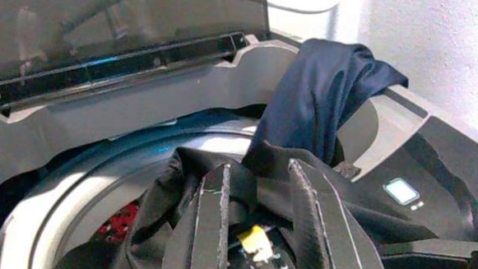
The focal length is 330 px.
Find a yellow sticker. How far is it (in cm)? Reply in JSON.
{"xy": [251, 238], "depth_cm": 20.6}
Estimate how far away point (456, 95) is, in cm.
61.6
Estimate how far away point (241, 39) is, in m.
0.482
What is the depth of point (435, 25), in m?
0.618
